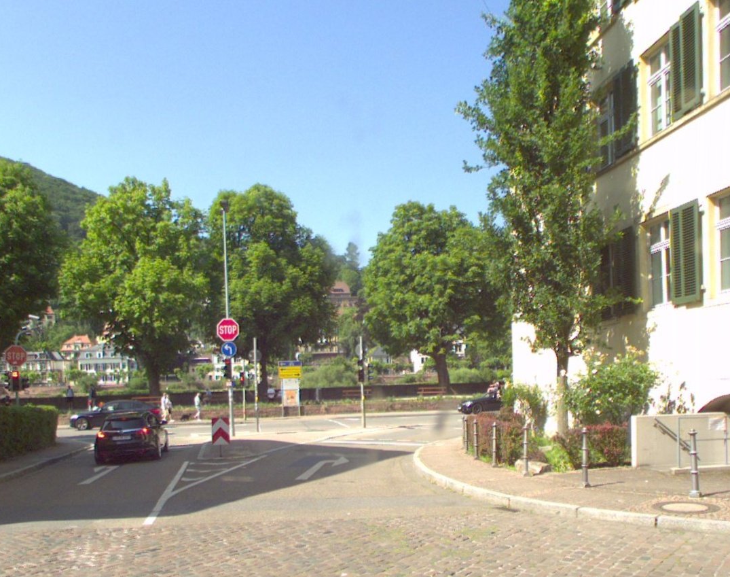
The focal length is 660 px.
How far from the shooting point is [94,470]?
16.0 meters

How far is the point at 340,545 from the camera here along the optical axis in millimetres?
6701

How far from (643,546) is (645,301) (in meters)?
8.78

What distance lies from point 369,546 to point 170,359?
129 feet

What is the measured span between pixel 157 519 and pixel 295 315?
35.4 metres

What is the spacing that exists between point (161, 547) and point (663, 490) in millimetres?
6901

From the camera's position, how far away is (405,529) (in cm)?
758

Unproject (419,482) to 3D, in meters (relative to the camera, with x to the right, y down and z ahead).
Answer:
(1.00, 3.66, 12.32)

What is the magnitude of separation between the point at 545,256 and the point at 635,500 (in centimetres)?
648

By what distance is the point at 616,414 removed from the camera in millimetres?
12690

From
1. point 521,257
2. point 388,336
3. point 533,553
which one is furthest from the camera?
point 388,336

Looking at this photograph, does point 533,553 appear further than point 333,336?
No

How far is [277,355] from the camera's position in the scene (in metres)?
50.8

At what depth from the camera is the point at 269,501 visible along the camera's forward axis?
10.1 metres

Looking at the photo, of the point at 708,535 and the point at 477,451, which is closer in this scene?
the point at 708,535

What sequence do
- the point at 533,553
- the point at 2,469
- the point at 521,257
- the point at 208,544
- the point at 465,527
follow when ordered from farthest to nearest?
the point at 2,469
the point at 521,257
the point at 465,527
the point at 208,544
the point at 533,553

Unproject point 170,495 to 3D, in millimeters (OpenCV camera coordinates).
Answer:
(-3457, 3558, 10927)

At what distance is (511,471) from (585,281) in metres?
4.27

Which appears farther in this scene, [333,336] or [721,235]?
[333,336]

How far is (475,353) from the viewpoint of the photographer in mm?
48669

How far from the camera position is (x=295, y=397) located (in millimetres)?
42423

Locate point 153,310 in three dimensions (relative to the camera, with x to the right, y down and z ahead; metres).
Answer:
(-13.96, 1.41, 42.38)

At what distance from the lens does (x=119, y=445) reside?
17518 millimetres
